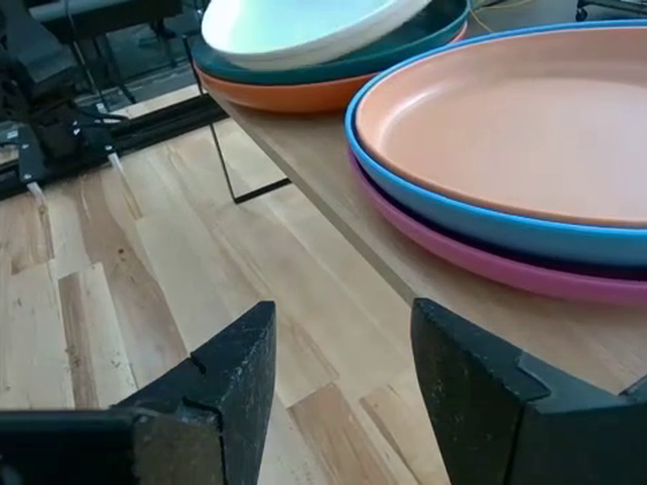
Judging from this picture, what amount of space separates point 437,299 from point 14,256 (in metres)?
0.48

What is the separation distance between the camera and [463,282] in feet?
0.55

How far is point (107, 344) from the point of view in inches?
13.92

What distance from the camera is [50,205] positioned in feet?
1.73

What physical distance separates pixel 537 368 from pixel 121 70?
3700 mm

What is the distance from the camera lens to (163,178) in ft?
1.79

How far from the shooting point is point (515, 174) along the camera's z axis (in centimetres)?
19.0

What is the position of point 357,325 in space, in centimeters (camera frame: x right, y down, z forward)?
(2.6, 6.4, 34.1)

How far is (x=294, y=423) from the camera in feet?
0.94

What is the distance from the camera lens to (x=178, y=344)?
0.35 m

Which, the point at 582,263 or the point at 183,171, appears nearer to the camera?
the point at 582,263

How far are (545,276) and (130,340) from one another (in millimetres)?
325

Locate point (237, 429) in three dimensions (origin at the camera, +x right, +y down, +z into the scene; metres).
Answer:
(-0.014, 0.029, 0.068)

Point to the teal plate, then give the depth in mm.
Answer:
(405, 41), 264 mm

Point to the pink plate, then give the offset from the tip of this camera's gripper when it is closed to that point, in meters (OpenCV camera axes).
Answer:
(538, 270), offset (0.058, -0.011, 0.022)

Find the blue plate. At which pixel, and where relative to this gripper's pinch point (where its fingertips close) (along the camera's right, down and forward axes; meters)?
(498, 224), offset (0.044, -0.024, 0.018)

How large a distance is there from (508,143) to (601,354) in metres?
0.11

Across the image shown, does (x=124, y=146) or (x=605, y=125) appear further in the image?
(x=124, y=146)

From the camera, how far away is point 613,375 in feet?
0.43

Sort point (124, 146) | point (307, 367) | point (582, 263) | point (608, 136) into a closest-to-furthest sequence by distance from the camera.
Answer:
point (582, 263) → point (608, 136) → point (307, 367) → point (124, 146)
